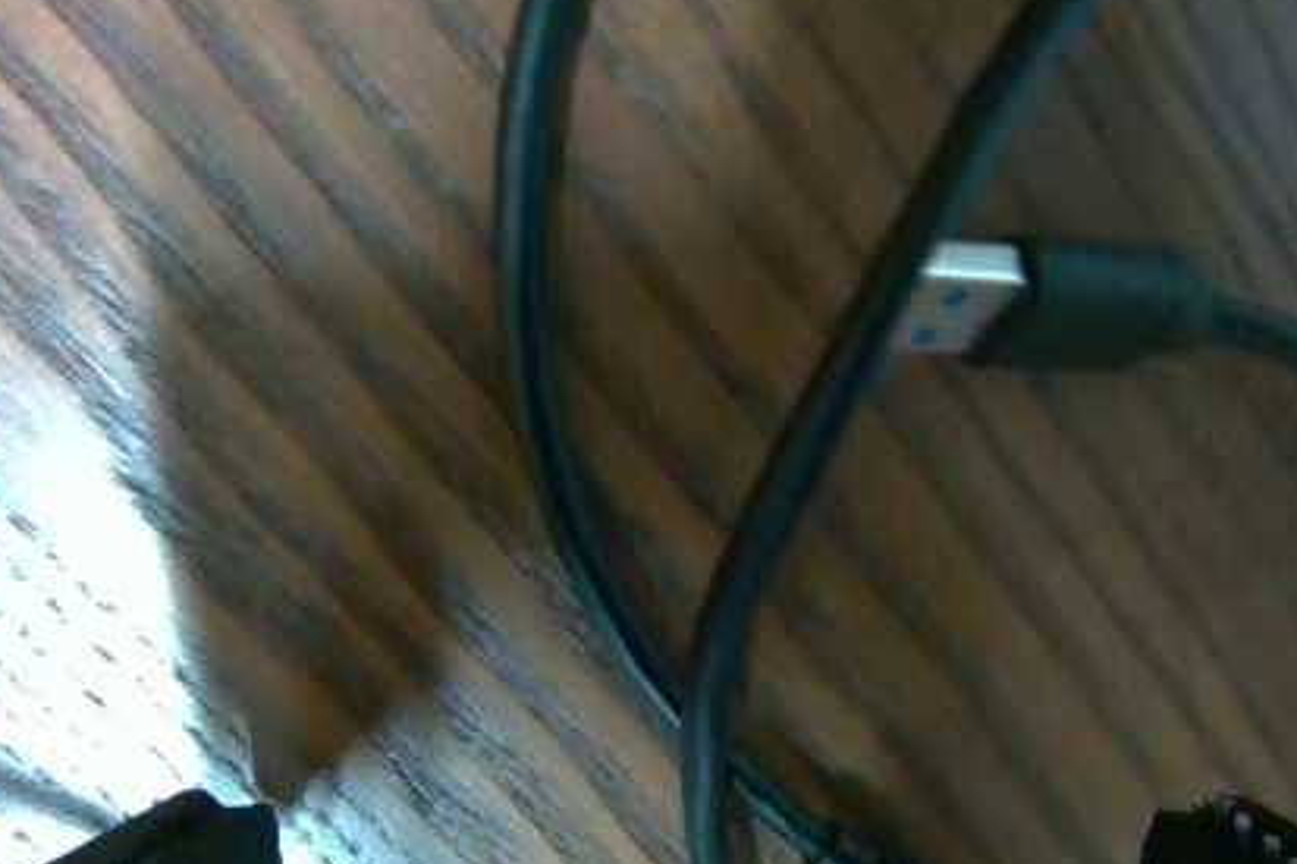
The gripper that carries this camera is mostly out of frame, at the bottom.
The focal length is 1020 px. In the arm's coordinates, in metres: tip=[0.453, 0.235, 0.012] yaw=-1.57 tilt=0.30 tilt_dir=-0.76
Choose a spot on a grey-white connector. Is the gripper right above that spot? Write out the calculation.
Grey-white connector: pixel (971, 278)
Where the gripper would land: (679, 774)
Gap right in the picture ≈ 0.029 m
Gap up in the picture ≈ 0.052 m
Picture right, in the arm's axes = (cos(yaw), sin(yaw)) = (cos(-1.57), sin(-1.57)) = (0.001, -1.000)
Picture up, in the arm's axes = (-sin(yaw), cos(yaw)) = (1.000, 0.001)
Move = gap right * picture right + gap up * picture up = 0.029 * (0.001, -1.000) + 0.052 * (1.000, 0.001) = (0.052, -0.029) m
Target = tip + move = (0.453, 0.235) + (0.052, -0.029) = (0.505, 0.206) m
Distance to move = sqrt(0.052^2 + (-0.029)^2) = 0.060 m
Lined up (within 0.02 m)? 0.060 >= 0.02, so no
